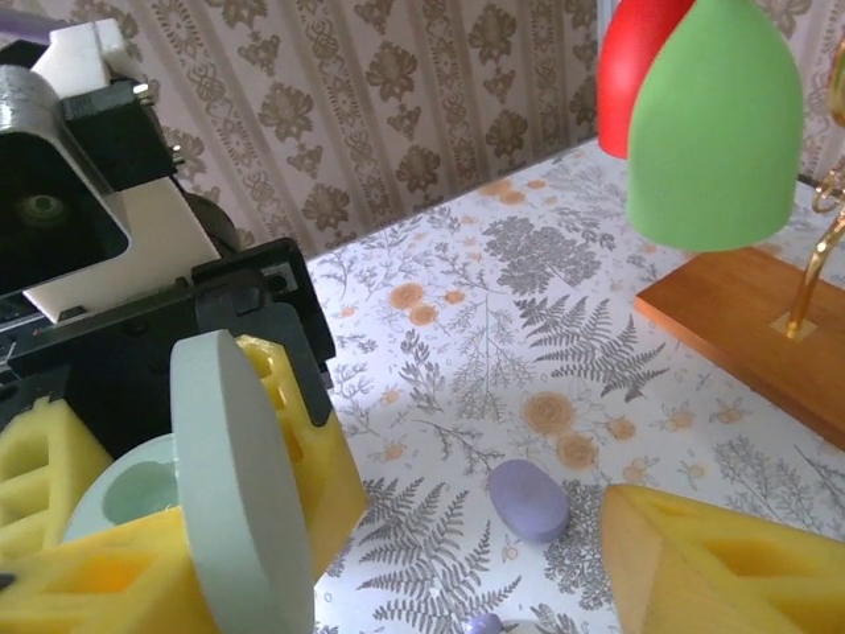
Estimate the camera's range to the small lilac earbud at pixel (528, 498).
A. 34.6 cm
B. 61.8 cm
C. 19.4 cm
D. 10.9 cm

A

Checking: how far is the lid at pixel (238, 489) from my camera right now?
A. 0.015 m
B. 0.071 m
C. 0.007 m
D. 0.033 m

B

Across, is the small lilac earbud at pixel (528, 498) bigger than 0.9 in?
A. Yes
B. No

A

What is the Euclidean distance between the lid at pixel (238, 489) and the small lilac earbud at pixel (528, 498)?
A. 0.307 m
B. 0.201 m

A

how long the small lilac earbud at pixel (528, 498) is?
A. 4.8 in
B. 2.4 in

B

